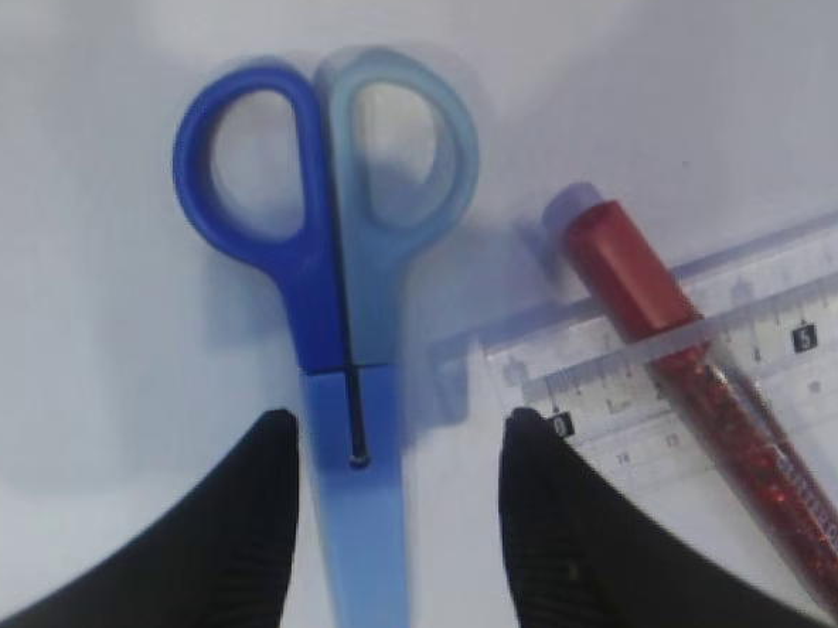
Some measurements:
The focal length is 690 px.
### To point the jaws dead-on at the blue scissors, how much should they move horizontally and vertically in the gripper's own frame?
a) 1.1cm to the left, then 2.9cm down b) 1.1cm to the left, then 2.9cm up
b)

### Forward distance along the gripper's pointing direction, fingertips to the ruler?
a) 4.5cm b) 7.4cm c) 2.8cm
c)

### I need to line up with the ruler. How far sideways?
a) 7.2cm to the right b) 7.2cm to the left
a)

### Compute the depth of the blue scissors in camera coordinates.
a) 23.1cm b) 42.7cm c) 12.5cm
c)

